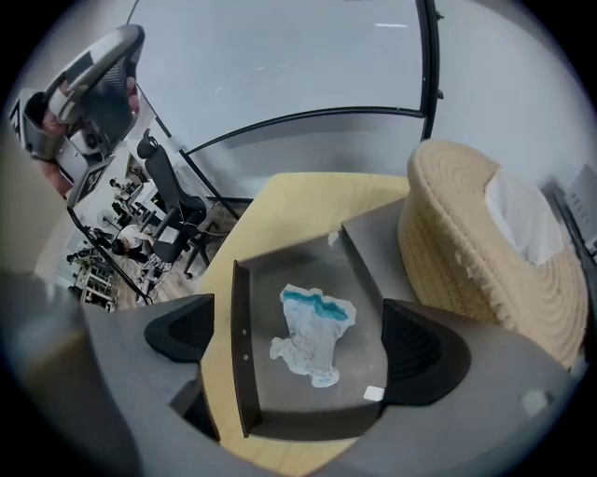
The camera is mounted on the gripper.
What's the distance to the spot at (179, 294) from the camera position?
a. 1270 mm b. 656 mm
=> a
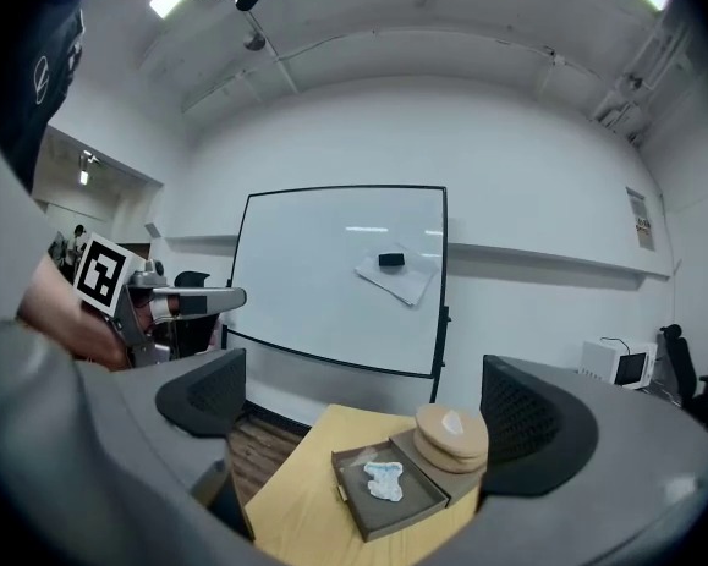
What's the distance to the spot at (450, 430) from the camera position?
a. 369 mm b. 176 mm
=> a
